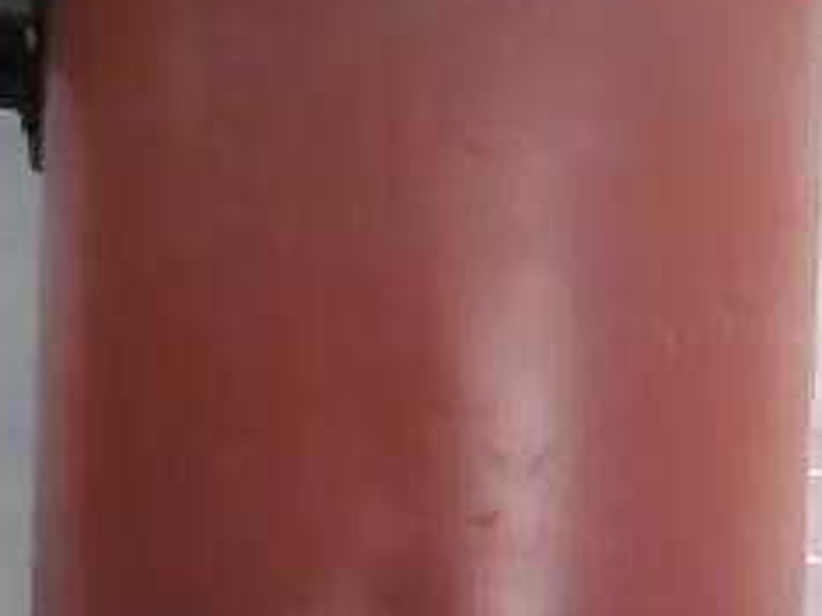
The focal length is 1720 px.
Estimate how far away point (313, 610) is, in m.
0.123
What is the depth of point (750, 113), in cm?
12.7
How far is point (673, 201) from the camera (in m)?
0.124
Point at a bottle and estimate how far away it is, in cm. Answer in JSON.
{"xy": [438, 71], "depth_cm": 11.9}
